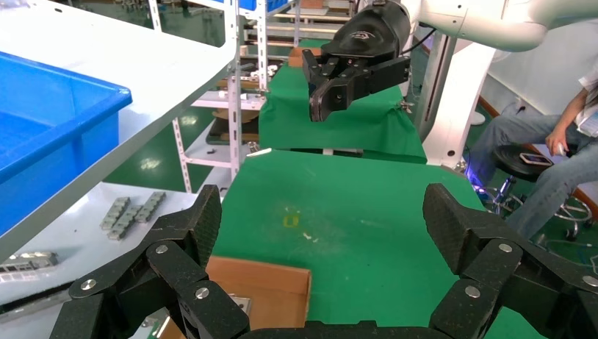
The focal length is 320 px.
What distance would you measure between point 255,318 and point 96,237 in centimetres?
51.1

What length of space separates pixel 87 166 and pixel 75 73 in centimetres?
11.9

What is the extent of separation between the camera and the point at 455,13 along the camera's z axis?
20.76 inches

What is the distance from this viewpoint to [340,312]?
504 mm

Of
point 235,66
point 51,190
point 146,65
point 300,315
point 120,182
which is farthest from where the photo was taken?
point 120,182

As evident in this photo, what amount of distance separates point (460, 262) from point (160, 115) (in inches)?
16.15

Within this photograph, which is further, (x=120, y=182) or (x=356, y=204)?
(x=120, y=182)

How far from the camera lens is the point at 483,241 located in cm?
11.0

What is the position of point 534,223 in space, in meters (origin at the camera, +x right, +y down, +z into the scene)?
(1.218, 0.282, 1.636)

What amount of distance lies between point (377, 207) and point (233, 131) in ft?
1.295

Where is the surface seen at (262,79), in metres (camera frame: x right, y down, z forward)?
(-0.167, -0.413, 1.466)

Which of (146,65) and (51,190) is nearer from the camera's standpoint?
(51,190)

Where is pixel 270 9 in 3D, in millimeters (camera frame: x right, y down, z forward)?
(-122, -688, 1380)

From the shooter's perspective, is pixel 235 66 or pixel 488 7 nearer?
pixel 488 7

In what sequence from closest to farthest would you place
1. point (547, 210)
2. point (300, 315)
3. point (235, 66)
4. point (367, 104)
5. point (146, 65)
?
point (300, 315), point (146, 65), point (235, 66), point (367, 104), point (547, 210)

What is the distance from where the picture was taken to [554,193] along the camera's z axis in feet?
5.026

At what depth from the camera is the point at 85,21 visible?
2.252 ft

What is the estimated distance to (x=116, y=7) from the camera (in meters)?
4.498

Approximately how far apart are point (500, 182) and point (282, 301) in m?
2.236

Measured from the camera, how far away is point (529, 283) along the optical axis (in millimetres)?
94

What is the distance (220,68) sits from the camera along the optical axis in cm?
61.8

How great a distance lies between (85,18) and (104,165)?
55.3 centimetres

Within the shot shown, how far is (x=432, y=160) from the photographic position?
197.8cm
